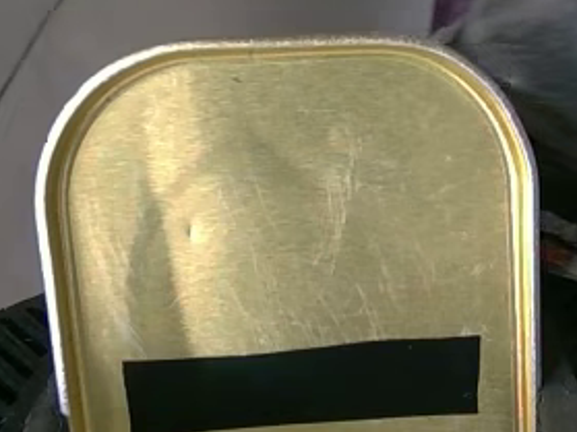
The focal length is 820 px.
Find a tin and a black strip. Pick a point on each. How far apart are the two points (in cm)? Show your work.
Tin: at (288, 226), depth ≈ 9.2 cm
Black strip: at (427, 377), depth ≈ 9.5 cm
Gap across the image ≈ 2.4 cm
Depth gap = 9.5 - 9.2 = 0.3 cm
Straight-line distance = √(gap across the image² + depth gap²) = √(2.4² + 0.3²) = 2.4 cm
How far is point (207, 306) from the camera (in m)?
0.092
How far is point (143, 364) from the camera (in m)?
0.092
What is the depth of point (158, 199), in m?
0.090
